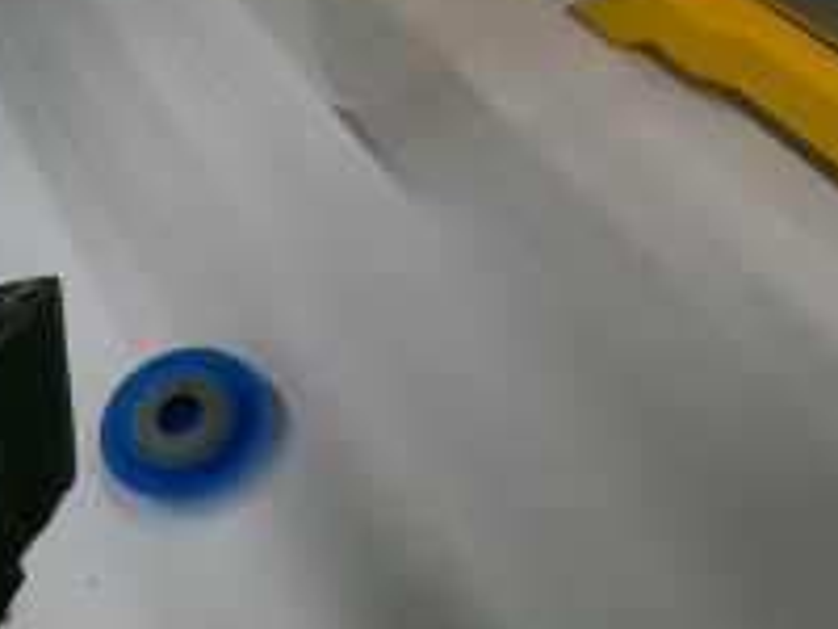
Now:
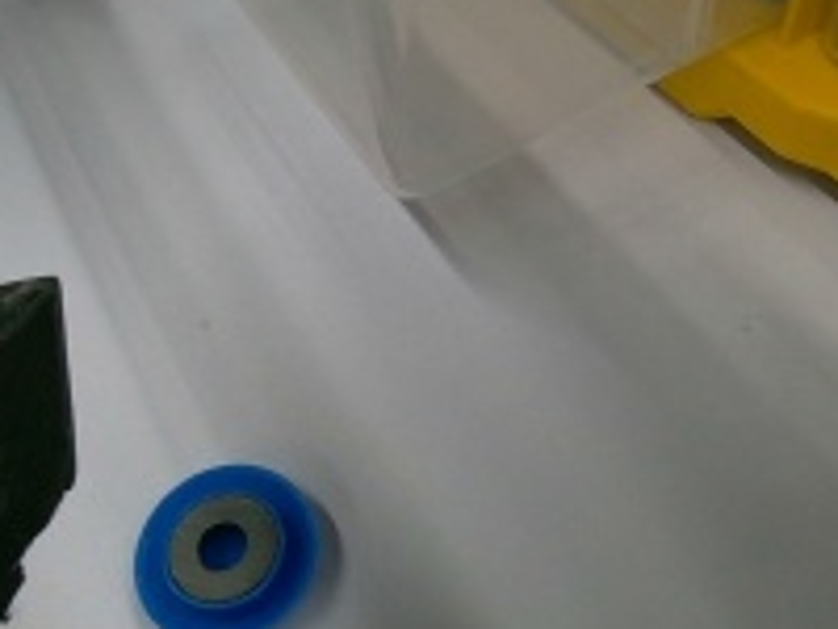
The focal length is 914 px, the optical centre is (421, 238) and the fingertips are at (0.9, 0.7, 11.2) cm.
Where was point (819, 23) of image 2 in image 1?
out of view
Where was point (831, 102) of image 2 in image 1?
[736, 20]
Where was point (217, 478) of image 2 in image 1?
[175, 359]
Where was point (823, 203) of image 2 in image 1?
[732, 117]
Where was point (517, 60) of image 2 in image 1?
out of view
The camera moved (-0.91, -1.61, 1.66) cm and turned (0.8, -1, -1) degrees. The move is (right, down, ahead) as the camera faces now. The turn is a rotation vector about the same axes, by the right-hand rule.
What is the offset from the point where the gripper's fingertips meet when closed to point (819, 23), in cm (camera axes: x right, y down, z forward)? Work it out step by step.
In image 1: out of view, so can't triangulate
Depth ≈ 18.4 cm
Right of the camera = (x - centre x) × depth / focal length = (819 - 421) × 18.4 / 914 = 8.0 cm
Down from the camera = (y - centre y) × depth / focal length = (23 - 238) × 18.4 / 914 = -4.3 cm
From the fingertips = (right, down, depth) - fingertips = (8.0, -4.3, 18.4) - (0.9, 0.7, 11.2) = (7.1, -5.0, 7.2) cm
Between the fingers? no
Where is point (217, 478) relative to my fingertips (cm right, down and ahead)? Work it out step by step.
In image 1: (175, 359)
Lens distortion: small
Corrected for the turn = (175, 359) rotated by (-0.8, 1, 1) degrees = (189, 367)
Parallax in y = 367 - 478 = -111 px
Pixels from centre = 367 - 238 = 129 px
Depth = (focal length × move down - pixels from centre × move ahead) / parallax = (914 × (-1.61) - 129 × 1.66) / (-111) = (-1471.54 - 214.14) / (-111) = -1685.68 / (-111) = 15.2 cm
Right of the camera = (x - centre x) × depth / focal length = (217 - 421) × 15.2 / 914 = -3.4 cm
Down from the camera = (y - centre y) × depth / focal length = (478 - 238) × 15.2 / 914 = 4.0 cm
From the fingertips = (right, down, depth) - fingertips = (-3.4, 4.0, 15.2) - (0.9, 0.7, 11.2) = (-4.3, 3.3, 4.0) cm
Between the fingers? no
